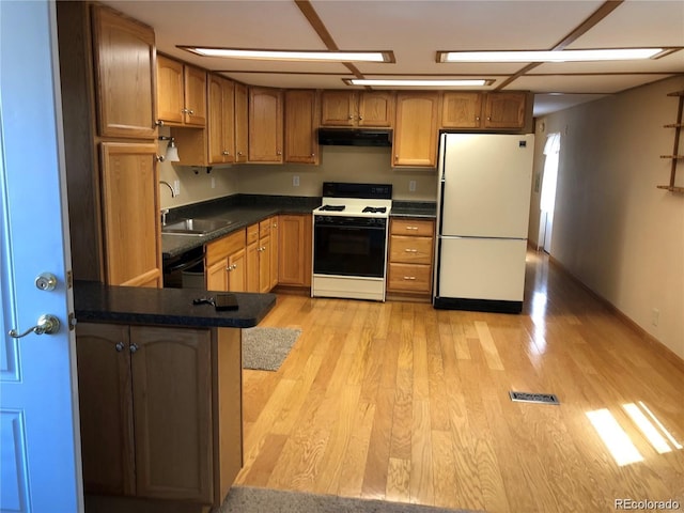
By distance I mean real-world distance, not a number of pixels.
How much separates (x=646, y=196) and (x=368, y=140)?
8.28 ft

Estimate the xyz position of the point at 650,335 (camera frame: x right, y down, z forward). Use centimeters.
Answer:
(246, 63, 446)

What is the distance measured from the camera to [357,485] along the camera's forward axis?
2518 millimetres

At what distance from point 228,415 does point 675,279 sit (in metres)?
3.48

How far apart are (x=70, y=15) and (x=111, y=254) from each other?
1.00 metres

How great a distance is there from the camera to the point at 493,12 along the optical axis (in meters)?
2.37

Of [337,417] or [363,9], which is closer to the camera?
[363,9]

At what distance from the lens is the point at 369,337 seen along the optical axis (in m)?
4.55

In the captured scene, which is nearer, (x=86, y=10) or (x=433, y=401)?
(x=86, y=10)

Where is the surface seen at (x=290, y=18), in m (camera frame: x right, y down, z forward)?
(-0.24, -1.08, 2.55)

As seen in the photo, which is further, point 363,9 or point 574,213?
point 574,213

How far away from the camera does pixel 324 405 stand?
10.8 feet

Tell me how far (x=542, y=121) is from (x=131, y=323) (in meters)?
8.50

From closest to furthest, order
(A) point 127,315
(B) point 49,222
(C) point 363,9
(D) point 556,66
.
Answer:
1. (B) point 49,222
2. (A) point 127,315
3. (C) point 363,9
4. (D) point 556,66

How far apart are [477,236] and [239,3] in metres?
3.44

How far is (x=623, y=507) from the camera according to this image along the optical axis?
239cm

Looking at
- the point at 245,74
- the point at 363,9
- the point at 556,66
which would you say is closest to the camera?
the point at 363,9

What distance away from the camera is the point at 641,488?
99.0 inches

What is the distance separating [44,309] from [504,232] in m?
4.30

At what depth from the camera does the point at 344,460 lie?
8.93ft

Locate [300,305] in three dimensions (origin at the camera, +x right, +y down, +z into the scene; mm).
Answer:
(-400, 473, 5449)

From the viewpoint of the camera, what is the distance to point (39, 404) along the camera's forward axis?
1.70 metres

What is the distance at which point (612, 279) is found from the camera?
5.37 metres
